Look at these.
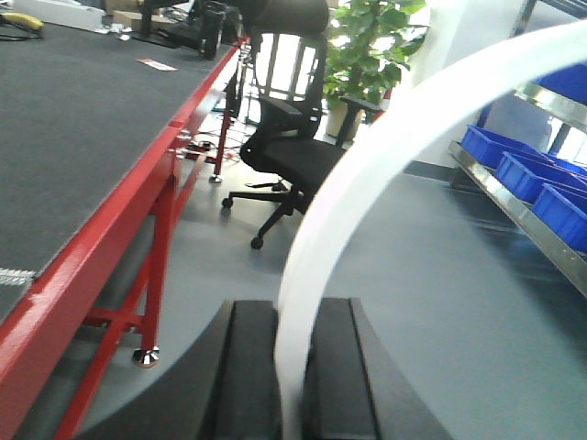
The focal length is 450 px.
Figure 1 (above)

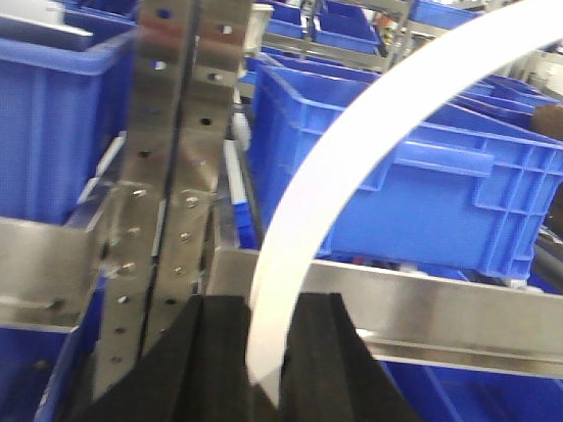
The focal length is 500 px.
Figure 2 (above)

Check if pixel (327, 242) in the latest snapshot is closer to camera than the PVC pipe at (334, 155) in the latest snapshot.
No
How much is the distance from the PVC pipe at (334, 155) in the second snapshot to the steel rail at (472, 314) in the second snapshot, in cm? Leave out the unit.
48.4
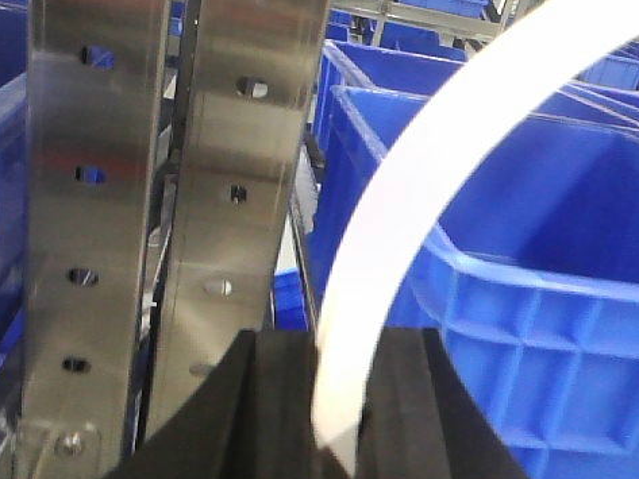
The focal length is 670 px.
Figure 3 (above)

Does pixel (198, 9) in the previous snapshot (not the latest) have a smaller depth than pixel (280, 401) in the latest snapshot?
No
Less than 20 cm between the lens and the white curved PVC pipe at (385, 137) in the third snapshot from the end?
Yes
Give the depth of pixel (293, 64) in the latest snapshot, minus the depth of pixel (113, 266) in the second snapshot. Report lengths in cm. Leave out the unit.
-27.0
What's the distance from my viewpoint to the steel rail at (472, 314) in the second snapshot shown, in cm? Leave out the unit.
53.3
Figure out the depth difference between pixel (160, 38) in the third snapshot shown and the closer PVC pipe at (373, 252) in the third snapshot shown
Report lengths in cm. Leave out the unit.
13.1
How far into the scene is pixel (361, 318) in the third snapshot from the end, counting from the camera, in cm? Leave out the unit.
10.0
